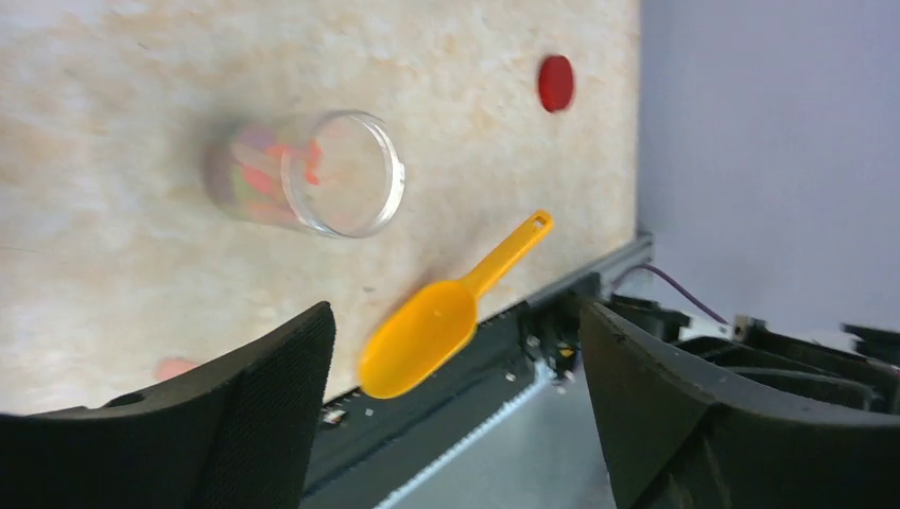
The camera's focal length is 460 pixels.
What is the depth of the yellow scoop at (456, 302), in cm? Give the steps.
Actual size ~ 5.0 cm
Edge pixels: (439, 282), (475, 325)
Apparent size = sqrt((475 - 439)**2 + (325 - 282)**2) = 56 px
Depth = focal length * actual size / apparent size = 460 * 5.0 / 56 = 41.1 cm
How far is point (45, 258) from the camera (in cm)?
23.0
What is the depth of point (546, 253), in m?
0.579
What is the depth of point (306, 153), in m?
0.206
